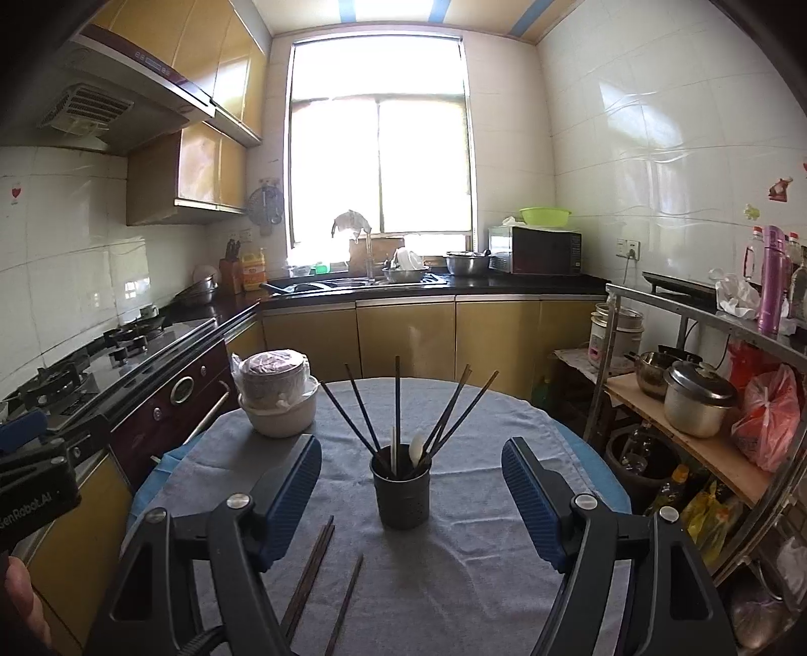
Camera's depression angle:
16°
